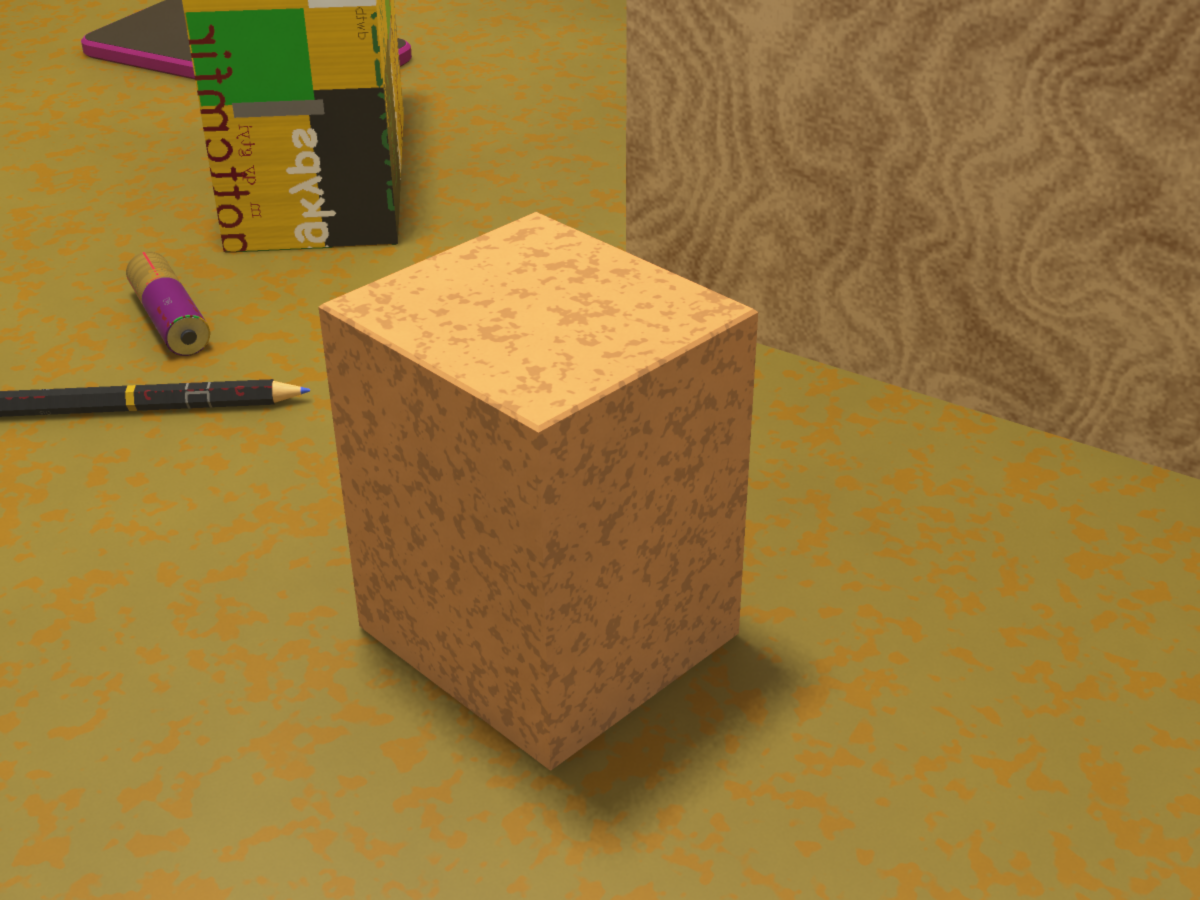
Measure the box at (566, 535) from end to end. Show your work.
Physical size ≈ 12.0 cm
Endpoints: (526, 216), (592, 738)
Size in pixels = √((592 − 526)² + (738 − 216)²) = 526 px
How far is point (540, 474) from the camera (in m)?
0.285
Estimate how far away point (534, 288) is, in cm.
32.3
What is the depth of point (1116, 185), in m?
0.391
